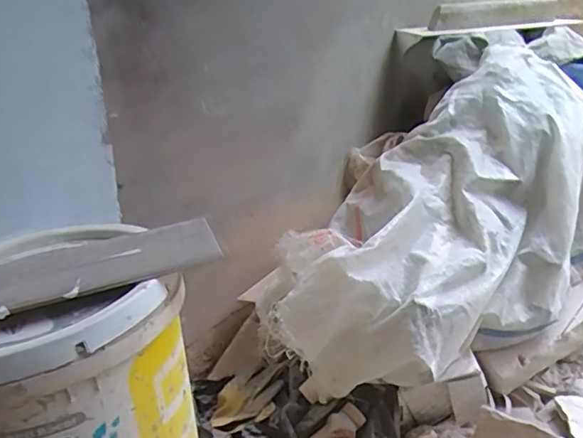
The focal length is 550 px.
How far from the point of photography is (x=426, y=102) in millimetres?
1253

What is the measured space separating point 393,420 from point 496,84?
59.0 centimetres

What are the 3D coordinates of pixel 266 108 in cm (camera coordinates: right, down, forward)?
(-4.8, -21.7, 108.7)

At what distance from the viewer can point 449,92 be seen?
1026 mm

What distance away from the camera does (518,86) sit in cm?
92.2

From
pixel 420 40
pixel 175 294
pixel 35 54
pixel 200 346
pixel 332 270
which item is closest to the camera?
pixel 35 54

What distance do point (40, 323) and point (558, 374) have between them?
0.798 m

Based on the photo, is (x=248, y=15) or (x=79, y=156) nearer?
(x=79, y=156)

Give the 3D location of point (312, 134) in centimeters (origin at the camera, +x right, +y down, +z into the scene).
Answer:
(4.4, -17.8, 116.5)

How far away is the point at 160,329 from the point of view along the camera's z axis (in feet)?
1.952

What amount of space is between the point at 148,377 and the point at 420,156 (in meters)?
0.606

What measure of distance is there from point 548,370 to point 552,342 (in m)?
0.084

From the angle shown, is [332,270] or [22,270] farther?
[332,270]

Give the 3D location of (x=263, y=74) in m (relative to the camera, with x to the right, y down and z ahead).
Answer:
(-0.054, -0.276, 1.058)

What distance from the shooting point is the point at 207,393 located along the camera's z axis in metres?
1.002

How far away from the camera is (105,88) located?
82.5 cm

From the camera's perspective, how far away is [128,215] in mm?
883

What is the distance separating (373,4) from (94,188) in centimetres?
75.4

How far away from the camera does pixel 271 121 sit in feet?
3.618

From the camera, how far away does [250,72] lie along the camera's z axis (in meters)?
1.029

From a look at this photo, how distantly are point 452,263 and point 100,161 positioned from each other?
1.798 feet

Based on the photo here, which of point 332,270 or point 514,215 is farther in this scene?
point 514,215

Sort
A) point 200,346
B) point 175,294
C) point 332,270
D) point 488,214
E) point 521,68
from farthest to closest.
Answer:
1. point 200,346
2. point 521,68
3. point 488,214
4. point 332,270
5. point 175,294
